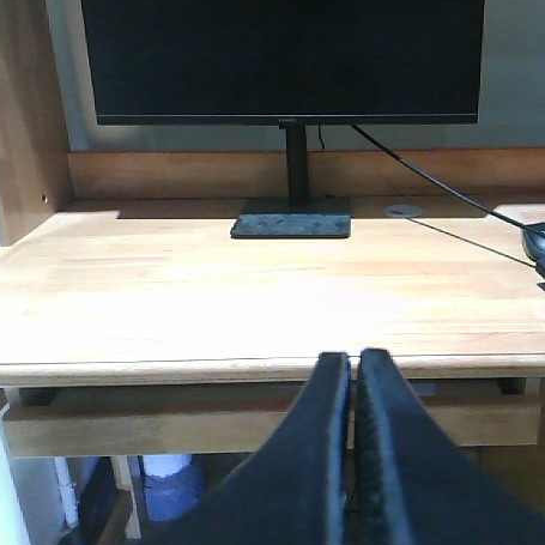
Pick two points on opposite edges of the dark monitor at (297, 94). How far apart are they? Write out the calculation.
Real span ≈ 52.2 cm
Opposite edges: (92, 94), (479, 94)
Span in the image = 479 − 92 = 387 px
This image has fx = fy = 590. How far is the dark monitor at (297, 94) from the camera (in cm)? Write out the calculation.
Distance = focal length × real span ÷ span in the image = 590 × 52.2 ÷ 387 = 79.6 cm
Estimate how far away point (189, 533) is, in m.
0.061
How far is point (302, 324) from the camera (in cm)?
60.6
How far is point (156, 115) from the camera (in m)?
0.821
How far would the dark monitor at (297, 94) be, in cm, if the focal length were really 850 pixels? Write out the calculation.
Distance = focal length × real span ÷ span in the image = 850 × 52.2 ÷ 387 = 114.7 cm
